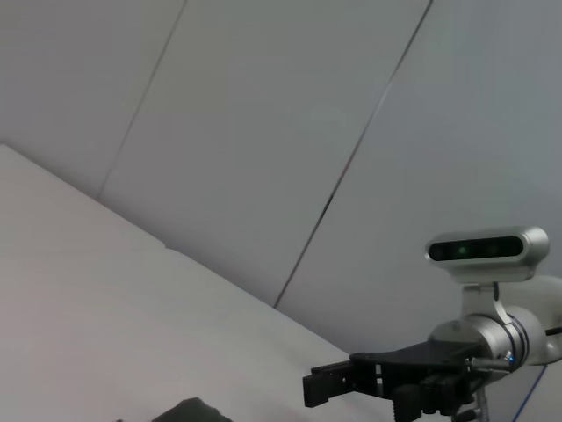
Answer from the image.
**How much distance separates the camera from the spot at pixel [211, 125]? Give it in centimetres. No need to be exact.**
The spot at pixel [211, 125] sits about 94 cm away.

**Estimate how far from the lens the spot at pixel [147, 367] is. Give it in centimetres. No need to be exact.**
Around 49 cm.

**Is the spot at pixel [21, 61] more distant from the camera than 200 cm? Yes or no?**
No.

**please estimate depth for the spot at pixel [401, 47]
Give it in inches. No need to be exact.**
Depth: 33 in.

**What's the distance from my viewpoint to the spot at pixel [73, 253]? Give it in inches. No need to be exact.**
26 in.

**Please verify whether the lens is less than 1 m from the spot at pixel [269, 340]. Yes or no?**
Yes.

